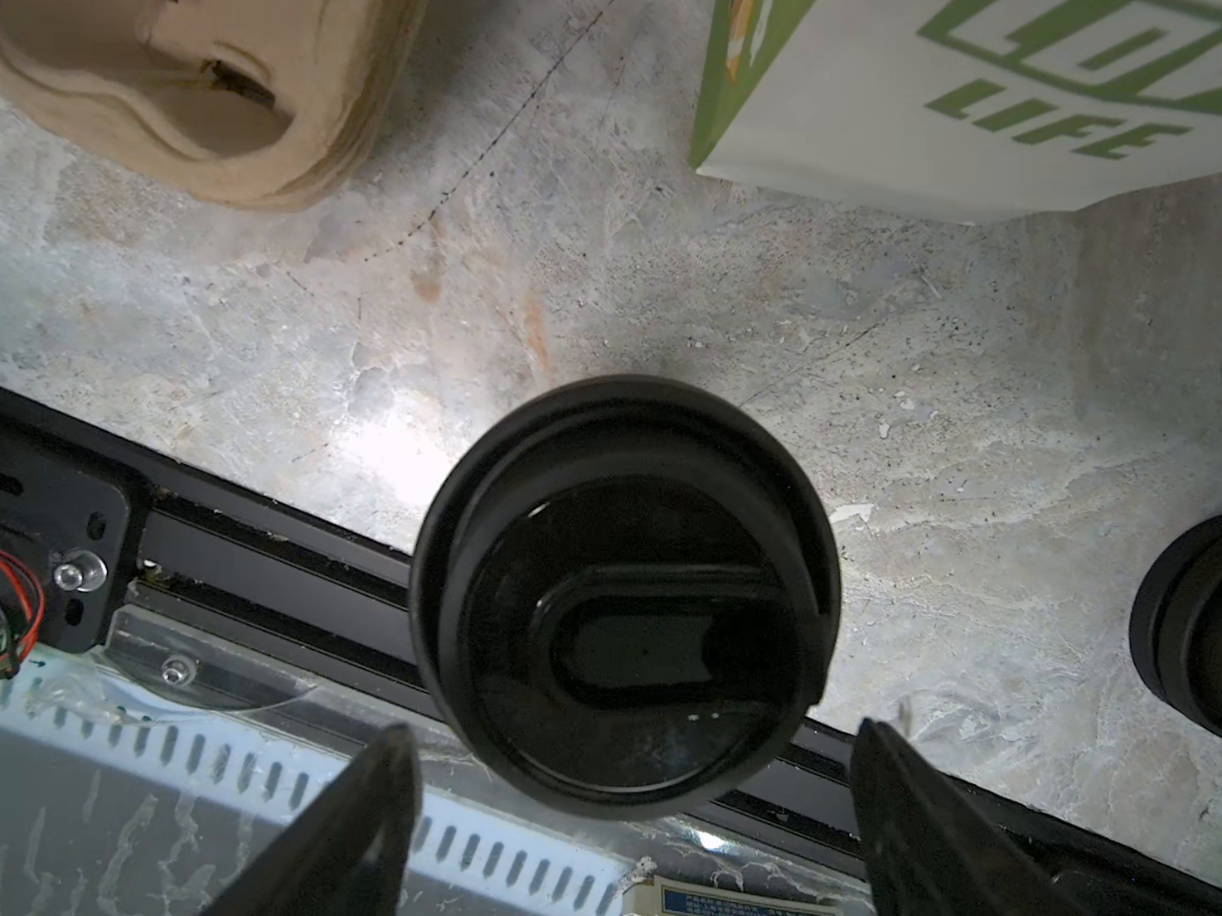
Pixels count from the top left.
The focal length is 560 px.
In this image, is the black lid located at column 624, row 562 narrower than 15 cm? (Y/N) Answer: Y
Distance between the black lid located at column 624, row 562 and the brown cup carrier located at column 210, row 61 please Answer: About 19.8 cm
Between the black lid located at column 624, row 562 and the brown cup carrier, which is further from where the shot was taken? Answer: The brown cup carrier
